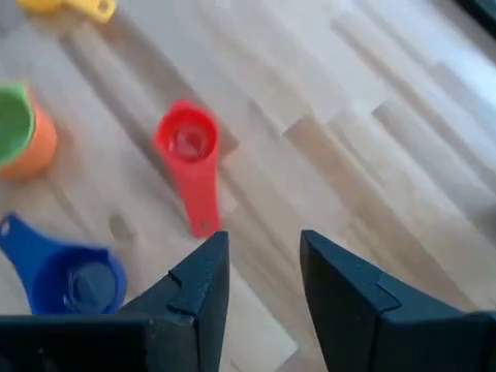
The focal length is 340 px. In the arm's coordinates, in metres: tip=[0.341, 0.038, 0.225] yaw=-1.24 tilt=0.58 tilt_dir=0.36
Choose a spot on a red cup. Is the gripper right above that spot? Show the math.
Red cup: pixel (190, 150)
Going straight down, the gripper lands at: (253, 257)
Gap right in the picture ≈ -0.065 m
Gap up in the picture ≈ 0.110 m
Picture right, in the arm's axes = (cos(yaw), sin(yaw)) = (cos(-1.24), sin(-1.24)) = (0.325, -0.946)
Picture up, in the arm's axes = (-sin(yaw), cos(yaw)) = (0.946, 0.325)
Move = gap right · picture right + gap up · picture up = -0.065 · (0.325, -0.946) + 0.110 · (0.946, 0.325) = (0.083, 0.097) m
New position = tip + move = (0.341, 0.038) + (0.083, 0.097) = (0.424, 0.135) m
Length of the move = √(0.083² + 0.097²) = 0.128 m
Lined up (within 0.02 m)? 0.128 ≥ 0.02, so no
